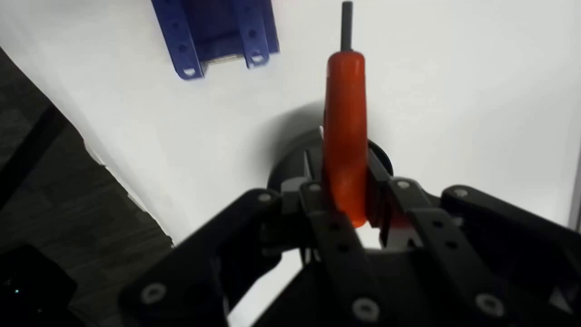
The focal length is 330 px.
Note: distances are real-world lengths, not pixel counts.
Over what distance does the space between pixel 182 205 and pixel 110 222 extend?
1358mm

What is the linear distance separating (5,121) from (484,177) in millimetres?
1766

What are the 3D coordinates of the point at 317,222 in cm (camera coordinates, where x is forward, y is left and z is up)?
(10.1, -0.8, -1.7)

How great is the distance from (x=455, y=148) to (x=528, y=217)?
44.4 cm

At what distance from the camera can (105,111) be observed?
0.44 m

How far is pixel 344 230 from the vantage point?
0.10 meters

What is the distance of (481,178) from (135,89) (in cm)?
53.5

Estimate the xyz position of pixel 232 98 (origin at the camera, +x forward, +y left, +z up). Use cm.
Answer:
(44.6, 8.1, 8.9)

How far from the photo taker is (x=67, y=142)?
146.3cm

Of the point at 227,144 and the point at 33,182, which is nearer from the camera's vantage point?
the point at 227,144

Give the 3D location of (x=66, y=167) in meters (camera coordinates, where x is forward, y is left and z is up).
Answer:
(1.518, 1.027, -0.013)

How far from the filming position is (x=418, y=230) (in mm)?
97

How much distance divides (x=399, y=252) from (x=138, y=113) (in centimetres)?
43.1

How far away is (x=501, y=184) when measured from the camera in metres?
0.55

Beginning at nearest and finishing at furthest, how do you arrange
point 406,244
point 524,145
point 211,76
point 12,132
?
point 406,244, point 211,76, point 524,145, point 12,132

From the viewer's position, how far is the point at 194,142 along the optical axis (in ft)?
1.54

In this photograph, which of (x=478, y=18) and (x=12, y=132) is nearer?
(x=478, y=18)

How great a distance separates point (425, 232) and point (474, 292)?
23 millimetres

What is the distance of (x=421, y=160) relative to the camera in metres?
0.51

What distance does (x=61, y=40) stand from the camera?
398 mm

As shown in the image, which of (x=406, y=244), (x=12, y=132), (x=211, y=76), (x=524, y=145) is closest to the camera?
(x=406, y=244)

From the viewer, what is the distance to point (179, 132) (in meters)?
0.46
